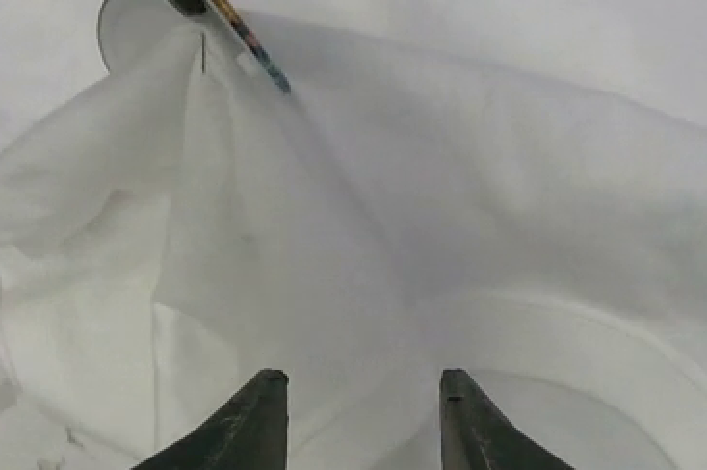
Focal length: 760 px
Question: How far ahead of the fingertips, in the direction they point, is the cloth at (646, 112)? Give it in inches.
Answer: Looks like 5.5 inches.

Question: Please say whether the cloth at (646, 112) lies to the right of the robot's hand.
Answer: yes

